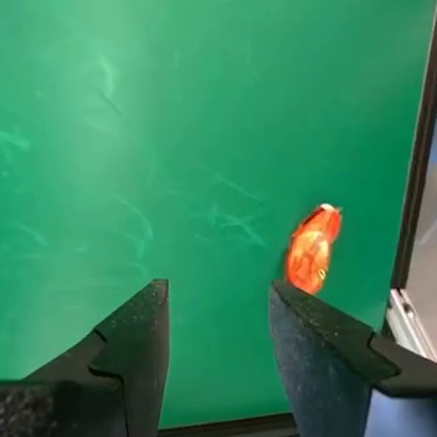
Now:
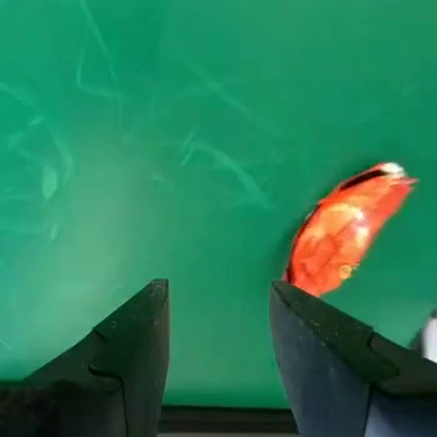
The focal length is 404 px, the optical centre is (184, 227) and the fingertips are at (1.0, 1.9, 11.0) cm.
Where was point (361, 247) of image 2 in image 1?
[326, 255]
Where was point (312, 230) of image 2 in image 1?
[294, 252]
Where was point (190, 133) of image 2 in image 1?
[213, 207]
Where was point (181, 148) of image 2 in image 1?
[209, 217]
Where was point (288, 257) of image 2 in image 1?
[285, 273]
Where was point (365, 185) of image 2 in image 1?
[316, 217]
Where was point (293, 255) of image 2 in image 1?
[288, 271]
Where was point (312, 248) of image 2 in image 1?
[298, 263]
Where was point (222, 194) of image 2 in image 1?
[236, 241]
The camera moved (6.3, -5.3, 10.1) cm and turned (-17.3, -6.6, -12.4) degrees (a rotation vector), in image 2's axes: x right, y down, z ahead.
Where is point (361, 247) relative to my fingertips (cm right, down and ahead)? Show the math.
In image 1: (326, 255)
Lens distortion: small
With the camera's turn undone = (326, 255) rotated by (17.3, 6.6, 12.4) degrees = (387, 168)
Shift in y = 168 - 247 = -79 px
Pixels from centre = 168 - 227 = -59 px
Depth = (focal length × move down - pixels from centre × move ahead) / shift = (404 × (-5.3) - (-59) × 10.1) / (-79) = (-2141.2 - (-595.9)) / (-79) = -1545.3 / (-79) = 19.6 cm
Right of the camera = (x - centre x) × depth / focal length = (361 - 184) × 19.6 / 404 = 8.6 cm
Down from the camera = (y - centre y) × depth / focal length = (247 - 227) × 19.6 / 404 = 1.0 cm
From the fingertips = (right, down, depth) - fingertips = (8.6, 1.0, 19.6) - (1.0, 1.9, 11.0) = (7.6, -0.9, 8.6) cm
Would closing now pinch that exact spot? no
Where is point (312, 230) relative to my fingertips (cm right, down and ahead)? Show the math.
In image 1: (294, 252)
Lens distortion: small
With the camera's turn undone = (294, 252) rotated by (17.3, 6.6, 12.4) degrees = (354, 158)
Shift in y = 158 - 230 = -72 px
Pixels from centre = 158 - 227 = -69 px
Depth = (focal length × move down - pixels from centre × move ahead) / shift = (404 × (-5.3) - (-69) × 10.1) / (-72) = (-2141.2 - (-696.9)) / (-72) = -1444.3 / (-72) = 20.1 cm
Right of the camera = (x - centre x) × depth / focal length = (312 - 184) × 20.1 / 404 = 6.4 cm
Down from the camera = (y - centre y) × depth / focal length = (230 - 227) × 20.1 / 404 = 0.1 cm
From the fingertips = (right, down, depth) - fingertips = (6.4, 0.1, 20.1) - (1.0, 1.9, 11.0) = (5.4, -1.8, 9.1) cm
Would closing now pinch that exact spot? no
